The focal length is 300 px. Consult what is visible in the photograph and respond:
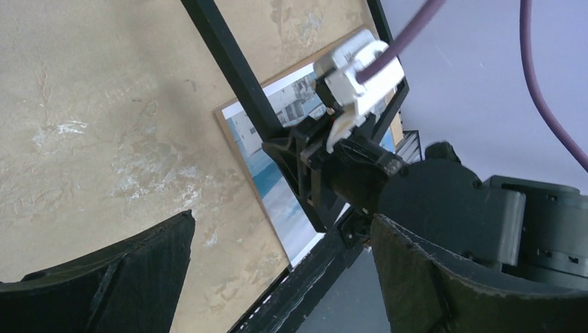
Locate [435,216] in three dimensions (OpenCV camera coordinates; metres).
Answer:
(0.070, 0.024, 0.152)

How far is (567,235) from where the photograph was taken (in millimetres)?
187

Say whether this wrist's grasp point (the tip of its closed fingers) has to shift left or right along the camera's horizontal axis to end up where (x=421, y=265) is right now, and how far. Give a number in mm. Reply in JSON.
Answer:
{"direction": "right", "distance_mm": 44}

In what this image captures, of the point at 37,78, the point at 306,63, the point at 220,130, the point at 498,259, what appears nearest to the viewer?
the point at 498,259

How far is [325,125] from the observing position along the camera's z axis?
0.768ft

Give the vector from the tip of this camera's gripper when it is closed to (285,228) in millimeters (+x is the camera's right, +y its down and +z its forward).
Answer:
(-15, 77, 361)

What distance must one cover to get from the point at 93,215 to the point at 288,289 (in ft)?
1.124

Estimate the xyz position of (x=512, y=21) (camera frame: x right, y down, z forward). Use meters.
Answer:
(0.412, -0.286, 0.569)

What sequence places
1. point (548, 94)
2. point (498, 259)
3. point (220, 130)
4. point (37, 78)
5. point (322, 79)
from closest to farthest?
point (498, 259) → point (322, 79) → point (37, 78) → point (220, 130) → point (548, 94)

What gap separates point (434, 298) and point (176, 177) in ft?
1.141

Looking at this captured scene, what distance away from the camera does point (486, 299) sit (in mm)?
58

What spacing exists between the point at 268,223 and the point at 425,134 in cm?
55.6

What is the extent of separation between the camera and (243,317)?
1.551 ft

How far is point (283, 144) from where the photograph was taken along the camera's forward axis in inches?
11.62

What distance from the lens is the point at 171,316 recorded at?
11.9 centimetres

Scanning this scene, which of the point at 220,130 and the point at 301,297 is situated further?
the point at 301,297

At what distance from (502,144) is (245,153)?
632 mm

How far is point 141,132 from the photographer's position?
336 mm

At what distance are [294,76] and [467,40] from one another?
41.8 centimetres

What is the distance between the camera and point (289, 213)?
512mm

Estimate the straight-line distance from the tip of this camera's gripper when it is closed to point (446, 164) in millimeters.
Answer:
90

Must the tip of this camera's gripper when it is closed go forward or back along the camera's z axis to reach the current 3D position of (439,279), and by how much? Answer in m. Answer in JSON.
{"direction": "back", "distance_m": 0.070}

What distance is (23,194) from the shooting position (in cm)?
27.1

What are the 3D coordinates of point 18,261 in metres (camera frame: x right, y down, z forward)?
(-0.260, 0.085, 0.273)

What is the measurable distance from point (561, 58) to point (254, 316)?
0.727 m

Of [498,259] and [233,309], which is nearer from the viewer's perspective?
[498,259]

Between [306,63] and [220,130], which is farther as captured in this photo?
[306,63]
